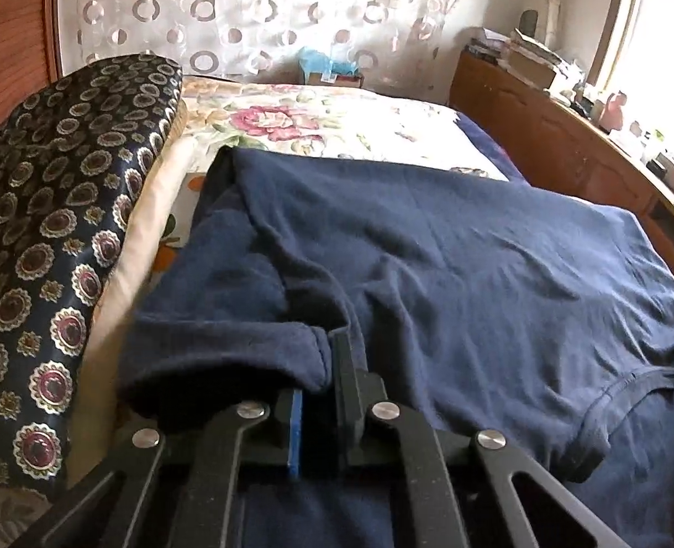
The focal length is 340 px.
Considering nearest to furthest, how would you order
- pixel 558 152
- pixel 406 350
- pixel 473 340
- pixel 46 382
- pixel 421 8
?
pixel 46 382 < pixel 406 350 < pixel 473 340 < pixel 558 152 < pixel 421 8

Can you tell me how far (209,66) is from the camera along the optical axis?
1.408m

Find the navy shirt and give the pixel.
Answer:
(465, 277)

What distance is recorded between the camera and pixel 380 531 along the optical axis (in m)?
0.095

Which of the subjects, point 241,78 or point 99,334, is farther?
point 241,78

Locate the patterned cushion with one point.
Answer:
[13, 267]

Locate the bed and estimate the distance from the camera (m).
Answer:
(328,122), 0.893 m

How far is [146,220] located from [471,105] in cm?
196.4

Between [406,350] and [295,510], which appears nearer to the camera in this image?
[295,510]

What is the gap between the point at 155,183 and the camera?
0.547 ft

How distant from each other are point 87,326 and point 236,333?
2.00 inches

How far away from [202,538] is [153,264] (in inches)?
5.87

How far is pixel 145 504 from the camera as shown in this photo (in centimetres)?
4.6

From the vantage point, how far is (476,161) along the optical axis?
2.963 ft

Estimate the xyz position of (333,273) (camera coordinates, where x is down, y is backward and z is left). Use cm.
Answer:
(0.0, -15.9, 0.2)

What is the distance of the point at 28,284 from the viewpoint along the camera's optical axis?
7.1cm

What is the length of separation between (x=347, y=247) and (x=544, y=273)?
14.2cm

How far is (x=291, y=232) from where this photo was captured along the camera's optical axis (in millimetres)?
170

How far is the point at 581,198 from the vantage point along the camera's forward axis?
112.5 centimetres

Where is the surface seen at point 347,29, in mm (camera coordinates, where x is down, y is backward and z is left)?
(-1257, -1438, -72)
